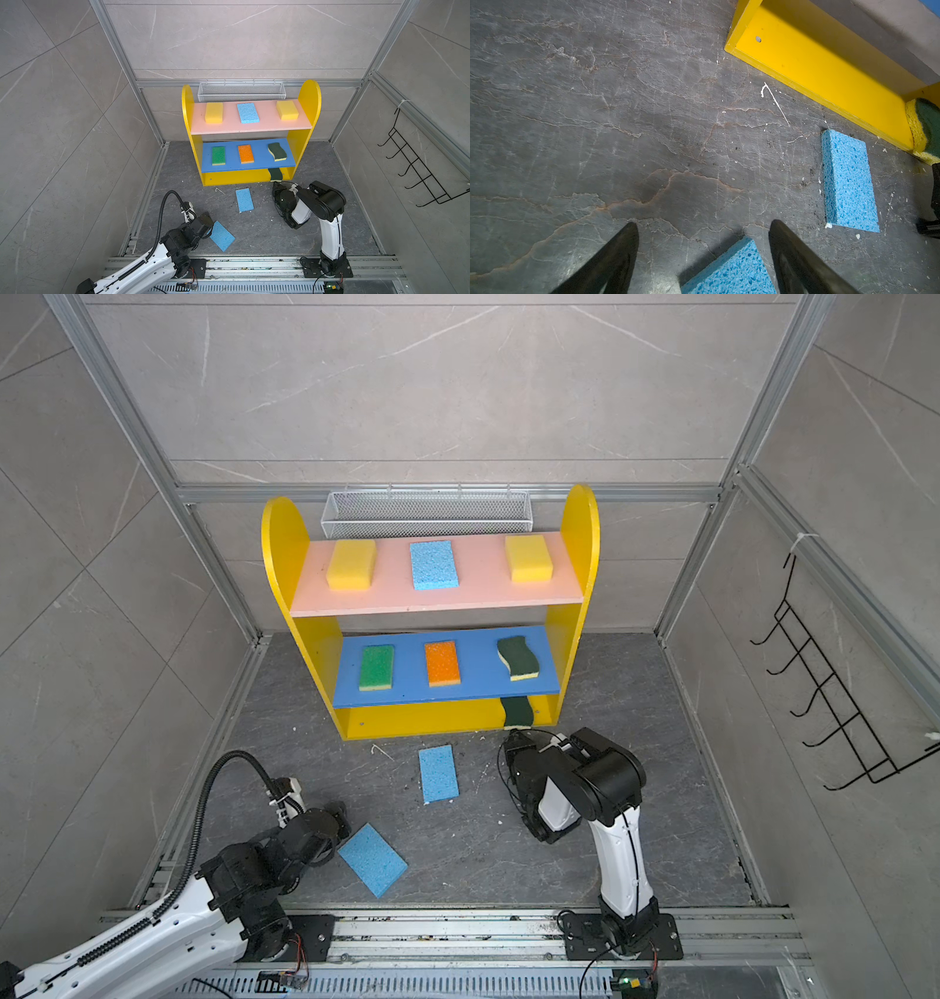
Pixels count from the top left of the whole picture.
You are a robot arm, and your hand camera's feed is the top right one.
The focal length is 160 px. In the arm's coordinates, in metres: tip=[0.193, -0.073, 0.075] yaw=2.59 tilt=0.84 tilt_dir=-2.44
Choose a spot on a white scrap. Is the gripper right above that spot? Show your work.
White scrap: pixel (775, 101)
Where the gripper would land: (679, 220)
Gap right in the image ~ 0.133 m
Gap up in the image ~ 0.142 m
Image right, in the arm's axes = (cos(yaw), sin(yaw)) = (cos(2.59), sin(2.59)) = (-0.852, 0.524)
Image up, in the arm's axes = (-sin(yaw), cos(yaw)) = (-0.524, -0.852)
Move = gap right * image right + gap up * image up = 0.133 * (-0.852, 0.524) + 0.142 * (-0.524, -0.852) = (-0.188, -0.051) m
Target = tip + move = (0.193, -0.073) + (-0.188, -0.051) = (0.005, -0.124) m
Distance to move = sqrt((-0.188)**2 + (-0.051)**2) = 0.195 m
Lined up (within 0.02 m)? 0.195 >= 0.02, so no
